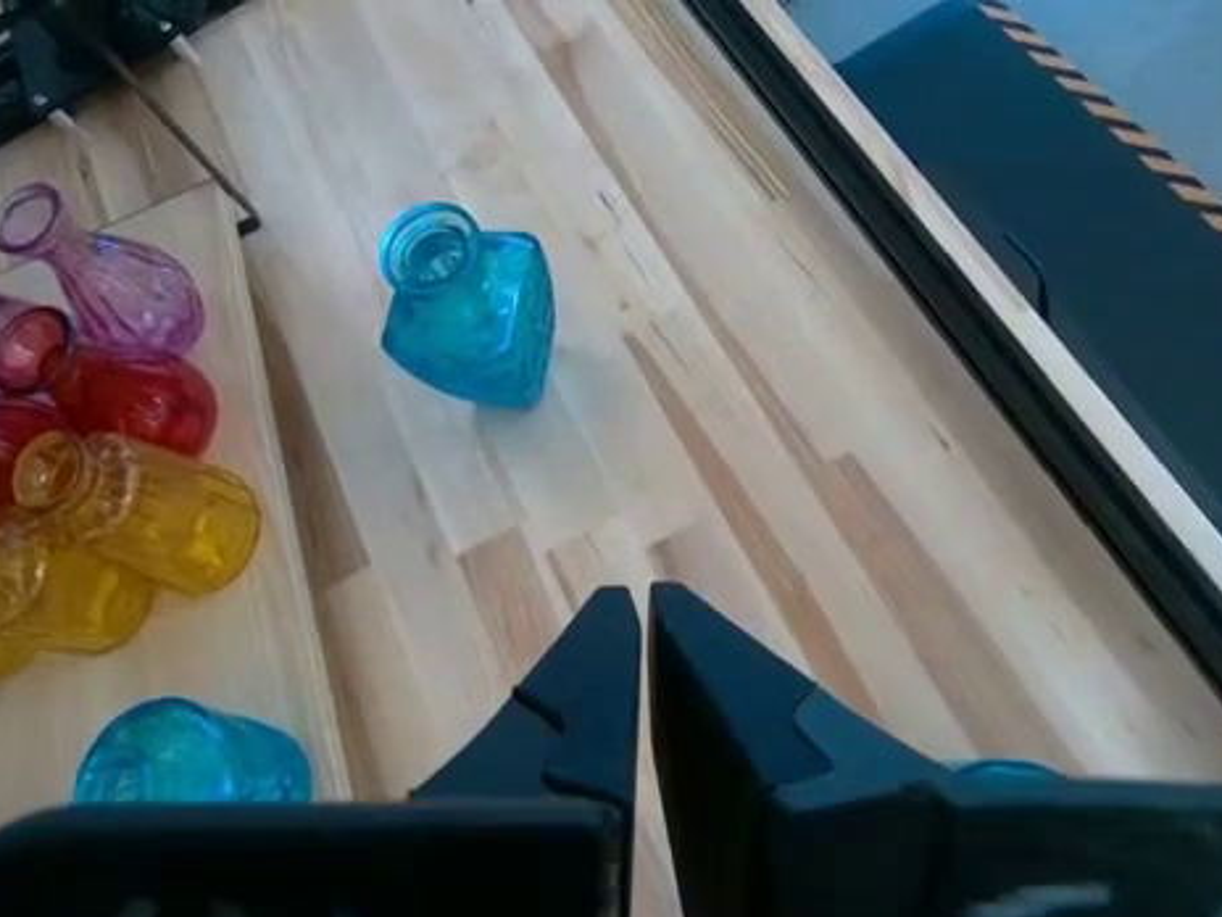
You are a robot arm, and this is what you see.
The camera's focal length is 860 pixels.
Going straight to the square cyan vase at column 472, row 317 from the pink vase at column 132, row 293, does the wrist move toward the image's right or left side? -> right
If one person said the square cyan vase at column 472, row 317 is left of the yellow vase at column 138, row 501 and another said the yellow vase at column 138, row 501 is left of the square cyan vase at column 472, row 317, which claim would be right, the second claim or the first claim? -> the second claim
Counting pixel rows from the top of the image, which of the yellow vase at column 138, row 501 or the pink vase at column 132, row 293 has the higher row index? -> the yellow vase
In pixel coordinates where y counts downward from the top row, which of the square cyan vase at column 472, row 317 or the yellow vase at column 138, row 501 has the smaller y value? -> the square cyan vase
